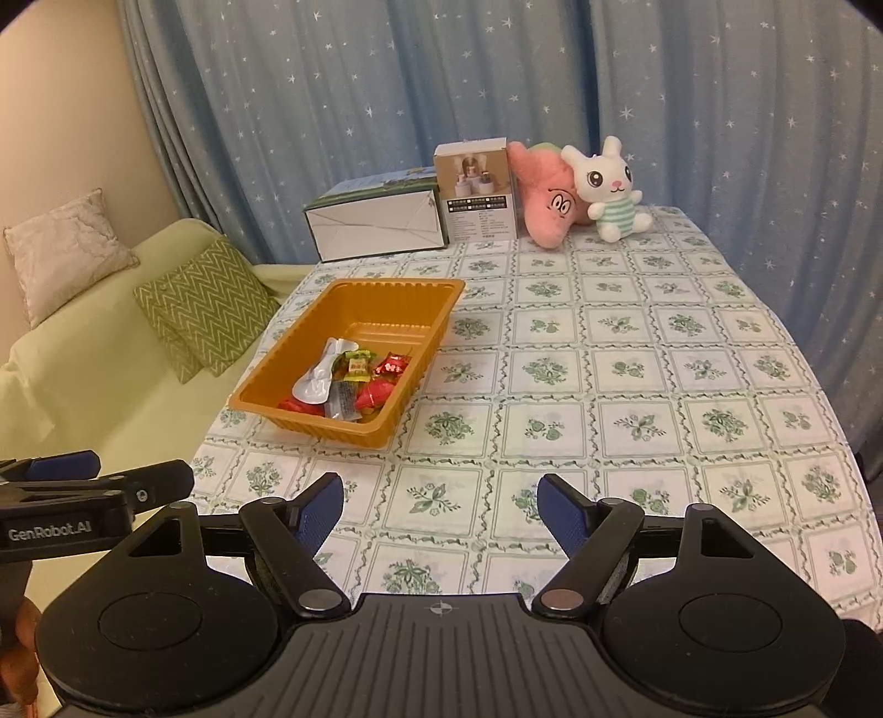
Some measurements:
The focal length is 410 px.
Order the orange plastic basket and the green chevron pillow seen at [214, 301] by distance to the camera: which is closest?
the orange plastic basket
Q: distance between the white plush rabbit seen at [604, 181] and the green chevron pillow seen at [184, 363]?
52in
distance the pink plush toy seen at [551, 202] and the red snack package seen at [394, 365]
17in
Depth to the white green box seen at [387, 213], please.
29in
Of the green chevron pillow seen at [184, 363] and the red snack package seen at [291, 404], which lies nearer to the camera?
the red snack package
